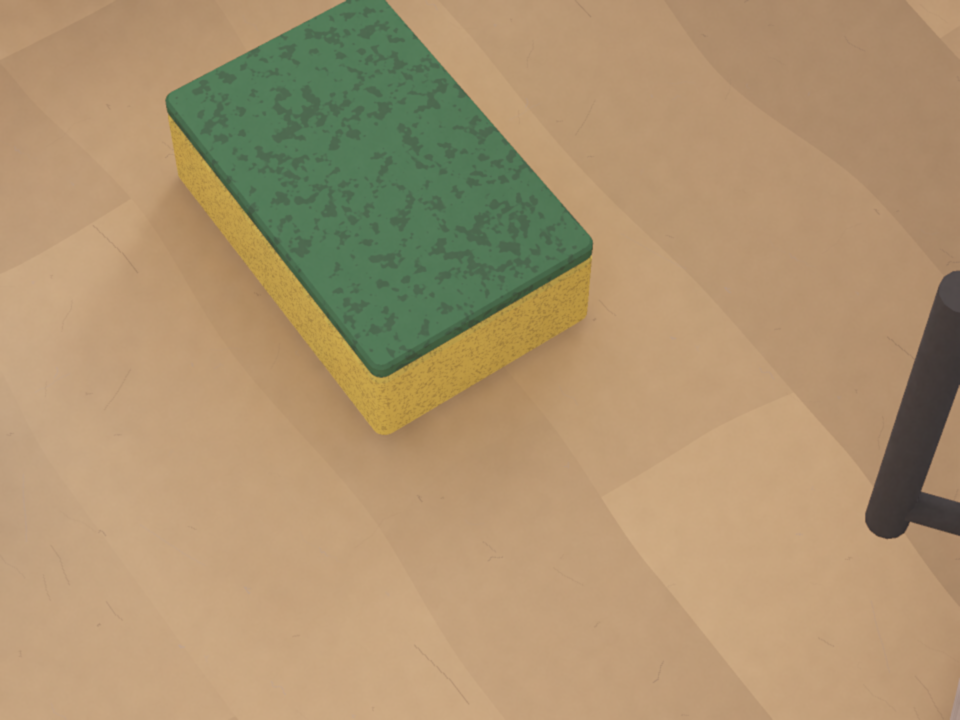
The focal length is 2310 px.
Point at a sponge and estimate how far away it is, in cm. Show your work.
Pixel: (380, 209)
Opposite edges: (260, 45), (505, 364)
Apparent size = √((505 − 260)² + (364 − 45)²) = 402 px
Actual size ≈ 11.6 cm
Distance from the camera = focal length × actual size / apparent size = 2310 × 11.6 / 402 = 66.7 cm
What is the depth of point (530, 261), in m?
0.624
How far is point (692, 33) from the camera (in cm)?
71.4
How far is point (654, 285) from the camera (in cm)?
66.6
